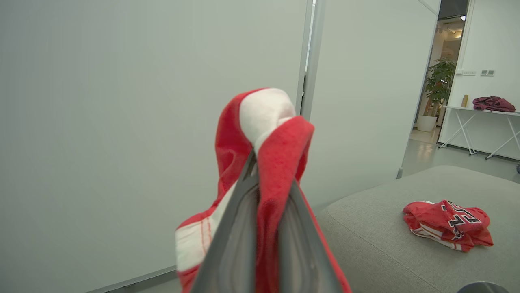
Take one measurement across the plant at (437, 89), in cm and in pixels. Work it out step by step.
Real size ≈ 110.1 cm
Edge pixels: (431, 116), (444, 58)
Size in the image = sqrt((444 - 431)^2 + (116 - 58)^2) = 59 px
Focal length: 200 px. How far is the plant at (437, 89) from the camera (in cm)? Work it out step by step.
Depth = focal length * real size / size in the image = 200 * 110.1 / 59 = 373.2 cm
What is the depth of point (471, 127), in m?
3.105
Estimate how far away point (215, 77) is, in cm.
56.8
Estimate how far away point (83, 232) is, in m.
0.485
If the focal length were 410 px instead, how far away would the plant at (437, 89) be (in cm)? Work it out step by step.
Depth = focal length * real size / size in the image = 410 * 110.1 / 59 = 765.1 cm
